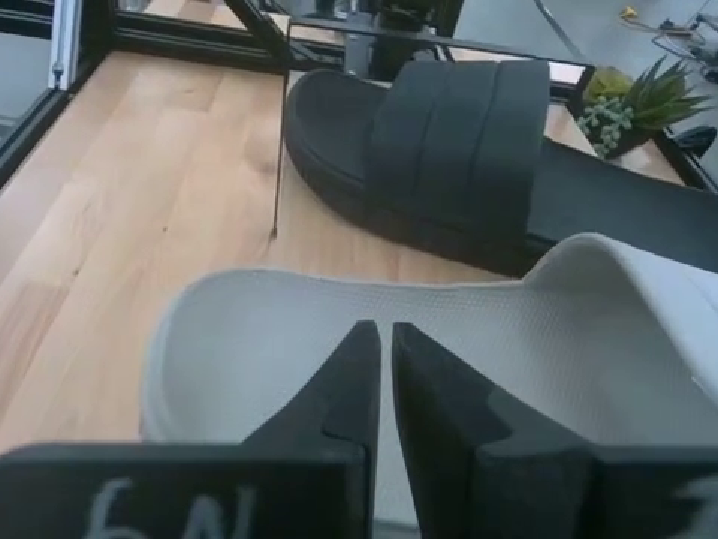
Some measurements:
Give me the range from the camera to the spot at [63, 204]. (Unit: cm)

About 39.8 cm.

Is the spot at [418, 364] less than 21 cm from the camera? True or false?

True.

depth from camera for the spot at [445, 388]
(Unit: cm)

About 7.5 cm.

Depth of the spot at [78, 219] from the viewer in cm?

About 39.1 cm.

